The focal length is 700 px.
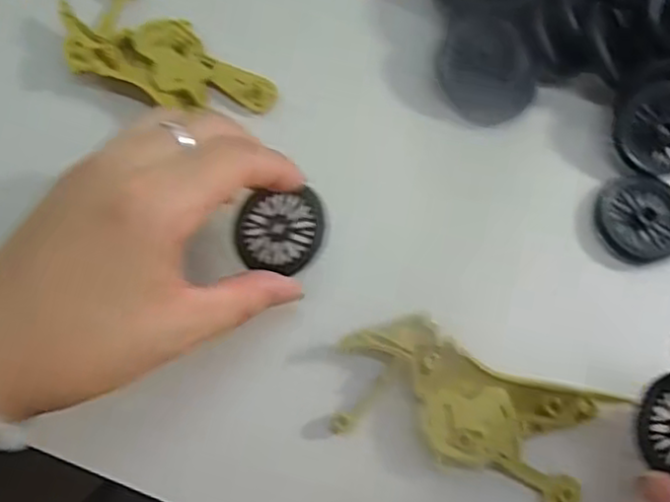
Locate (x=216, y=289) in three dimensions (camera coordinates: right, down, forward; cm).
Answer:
(-3.9, 1.2, 22.9)

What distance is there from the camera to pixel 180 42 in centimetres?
29.7

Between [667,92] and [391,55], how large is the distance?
0.116 meters

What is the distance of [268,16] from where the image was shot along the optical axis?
1.035 ft

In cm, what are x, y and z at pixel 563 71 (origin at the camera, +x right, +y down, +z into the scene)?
(9.6, -7.7, 30.0)

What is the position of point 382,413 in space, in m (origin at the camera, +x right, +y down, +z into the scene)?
(0.017, 0.062, 0.276)

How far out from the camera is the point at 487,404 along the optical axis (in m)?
0.270

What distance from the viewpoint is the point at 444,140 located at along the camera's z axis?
0.304 metres

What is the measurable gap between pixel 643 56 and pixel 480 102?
0.068 m

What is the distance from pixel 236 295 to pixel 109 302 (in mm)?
50

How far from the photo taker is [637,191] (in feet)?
0.985

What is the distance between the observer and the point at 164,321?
21.3 cm

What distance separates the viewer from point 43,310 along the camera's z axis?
0.647ft

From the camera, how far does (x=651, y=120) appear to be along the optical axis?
301 millimetres

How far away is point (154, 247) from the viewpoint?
201mm
